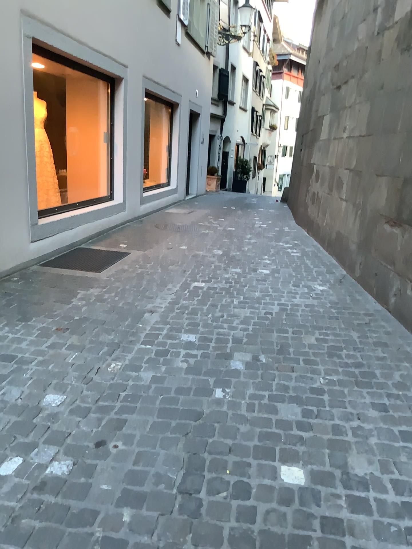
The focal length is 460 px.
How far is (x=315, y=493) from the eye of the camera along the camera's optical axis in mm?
1673

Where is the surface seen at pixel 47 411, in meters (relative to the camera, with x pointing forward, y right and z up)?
(2.14, -0.74, -0.67)

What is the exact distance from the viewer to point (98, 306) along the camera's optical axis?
11.4ft

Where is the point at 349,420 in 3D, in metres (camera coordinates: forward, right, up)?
(2.12, 0.67, -0.71)

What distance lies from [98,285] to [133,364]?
4.86ft

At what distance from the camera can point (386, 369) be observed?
2607mm

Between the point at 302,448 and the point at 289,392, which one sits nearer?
the point at 302,448

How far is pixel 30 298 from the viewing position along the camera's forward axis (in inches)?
139

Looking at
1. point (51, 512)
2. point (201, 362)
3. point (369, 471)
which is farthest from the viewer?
point (201, 362)

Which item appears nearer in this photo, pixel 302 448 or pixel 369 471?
pixel 369 471

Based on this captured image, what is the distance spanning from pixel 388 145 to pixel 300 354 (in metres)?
2.20

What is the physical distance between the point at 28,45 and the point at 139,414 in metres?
3.50

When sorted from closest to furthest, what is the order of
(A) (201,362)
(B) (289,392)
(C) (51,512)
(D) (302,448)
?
1. (C) (51,512)
2. (D) (302,448)
3. (B) (289,392)
4. (A) (201,362)

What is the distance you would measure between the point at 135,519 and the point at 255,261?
361 cm

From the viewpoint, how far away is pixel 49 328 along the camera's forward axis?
3.03 m

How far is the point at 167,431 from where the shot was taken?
203 cm

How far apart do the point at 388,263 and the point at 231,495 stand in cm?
262

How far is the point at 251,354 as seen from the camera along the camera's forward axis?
110 inches

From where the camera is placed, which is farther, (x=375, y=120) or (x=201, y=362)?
(x=375, y=120)

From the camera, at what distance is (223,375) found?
2.53 metres

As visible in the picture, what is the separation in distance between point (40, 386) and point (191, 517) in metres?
1.14

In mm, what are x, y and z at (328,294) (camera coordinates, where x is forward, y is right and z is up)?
(3889, 1050, -216)

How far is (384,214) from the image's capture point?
389cm
